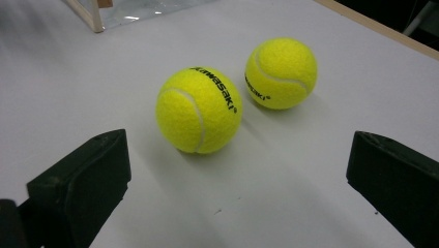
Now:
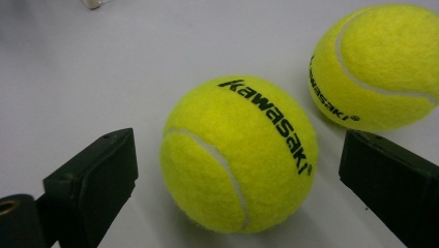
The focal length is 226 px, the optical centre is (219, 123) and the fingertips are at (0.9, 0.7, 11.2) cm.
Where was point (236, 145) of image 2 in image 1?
[198, 91]
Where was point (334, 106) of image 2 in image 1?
[257, 91]
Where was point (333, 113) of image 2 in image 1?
[258, 96]
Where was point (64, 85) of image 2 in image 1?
[77, 81]
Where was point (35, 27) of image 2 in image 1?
[53, 42]
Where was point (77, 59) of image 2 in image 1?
[86, 65]
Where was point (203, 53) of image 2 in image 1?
[178, 64]
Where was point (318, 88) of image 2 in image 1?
[248, 82]
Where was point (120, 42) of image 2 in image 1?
[119, 55]
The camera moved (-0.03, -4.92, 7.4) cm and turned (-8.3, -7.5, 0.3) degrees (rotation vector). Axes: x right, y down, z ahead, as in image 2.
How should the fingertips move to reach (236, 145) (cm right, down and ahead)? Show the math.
Same point in image 1: (198, 91)
Lens distortion: small
Without the rotation = (198, 91) rotated by (8.3, 7.5, -0.3) degrees = (227, 57)
Parallax in y = 57 - 145 = -88 px
Pixels from centre = 57 - 123 = -66 px
Depth = (focal length * move down - pixels from centre * move ahead) / parallax = (226 * (-4.92) - (-66) * 7.4) / (-88) = (-1111.92 - (-488.4)) / (-88) = -623.52 / (-88) = 7.1 cm
Right of the camera = (x - centre x) * depth / focal length = (236 - 219) * 7.1 / 226 = 0.5 cm
Down from the camera = (y - centre y) * depth / focal length = (145 - 123) * 7.1 / 226 = 0.7 cm
Offset = (right, down, depth) - fingertips = (0.5, 0.7, 7.1) - (0.9, 0.7, 11.2) = (-0.4, 0.0, -4.1) cm
If I closed now, would that point be between the fingertips? maybe
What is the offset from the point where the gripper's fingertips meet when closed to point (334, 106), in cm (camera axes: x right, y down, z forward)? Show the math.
Same point in image 1: (257, 91)
Lens distortion: small
Without the rotation = (257, 91) rotated by (8.3, 7.5, -0.3) degrees = (290, 55)
Parallax in y = 55 - 106 = -51 px
Pixels from centre = 55 - 123 = -68 px
Depth = (focal length * move down - pixels from centre * move ahead) / parallax = (226 * (-4.92) - (-68) * 7.4) / (-51) = (-1111.92 - (-503.2)) / (-51) = -608.72 / (-51) = 11.9 cm
Right of the camera = (x - centre x) * depth / focal length = (334 - 219) * 11.9 / 226 = 6.1 cm
Down from the camera = (y - centre y) * depth / focal length = (106 - 123) * 11.9 / 226 = -0.9 cm
Offset = (right, down, depth) - fingertips = (6.1, -0.9, 11.9) - (0.9, 0.7, 11.2) = (5.2, -1.6, 0.7) cm
If I closed now, would that point be between the fingertips? no
